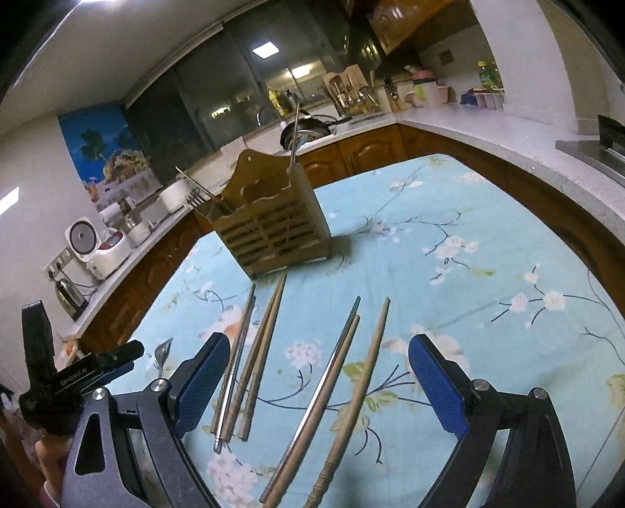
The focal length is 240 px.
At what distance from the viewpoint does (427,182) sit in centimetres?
41.0

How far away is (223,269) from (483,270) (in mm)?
449

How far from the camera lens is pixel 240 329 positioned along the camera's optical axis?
29.5 centimetres

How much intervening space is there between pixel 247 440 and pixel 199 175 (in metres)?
2.210

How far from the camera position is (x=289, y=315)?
280 mm

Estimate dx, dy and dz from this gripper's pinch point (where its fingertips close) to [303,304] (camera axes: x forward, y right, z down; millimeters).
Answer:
(155, -18, 7)

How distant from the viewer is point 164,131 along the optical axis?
173.5 centimetres

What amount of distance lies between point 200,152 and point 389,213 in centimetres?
218.1

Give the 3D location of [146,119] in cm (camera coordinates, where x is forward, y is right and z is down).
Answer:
(163.2, -174.7, -152.1)

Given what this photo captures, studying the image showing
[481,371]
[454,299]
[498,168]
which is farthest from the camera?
[498,168]

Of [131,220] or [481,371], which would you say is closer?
[481,371]

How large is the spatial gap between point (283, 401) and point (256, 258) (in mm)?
224

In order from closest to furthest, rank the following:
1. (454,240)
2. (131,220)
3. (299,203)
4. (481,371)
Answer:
1. (481,371)
2. (454,240)
3. (299,203)
4. (131,220)

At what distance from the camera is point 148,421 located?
48 mm

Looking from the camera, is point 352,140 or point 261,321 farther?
point 352,140

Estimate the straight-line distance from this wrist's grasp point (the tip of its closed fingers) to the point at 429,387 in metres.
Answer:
0.065

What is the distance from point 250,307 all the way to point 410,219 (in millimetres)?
264

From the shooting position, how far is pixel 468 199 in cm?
31.1

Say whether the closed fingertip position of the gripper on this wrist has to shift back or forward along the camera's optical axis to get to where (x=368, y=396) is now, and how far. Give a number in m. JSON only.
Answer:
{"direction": "forward", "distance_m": 0.037}

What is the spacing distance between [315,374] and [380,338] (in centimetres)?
6.7

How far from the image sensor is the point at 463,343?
16.3 centimetres

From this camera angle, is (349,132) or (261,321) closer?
(261,321)

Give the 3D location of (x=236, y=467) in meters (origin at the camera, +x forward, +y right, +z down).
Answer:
(0.145, -0.070, 0.172)

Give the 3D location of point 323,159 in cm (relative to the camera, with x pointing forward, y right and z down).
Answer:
(124.1, 3.3, -60.1)

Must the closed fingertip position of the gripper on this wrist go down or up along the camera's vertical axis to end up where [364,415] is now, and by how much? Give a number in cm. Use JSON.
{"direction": "down", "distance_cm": 7.4}

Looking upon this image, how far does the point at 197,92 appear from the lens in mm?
1537

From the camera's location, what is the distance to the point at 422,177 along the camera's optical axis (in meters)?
0.435
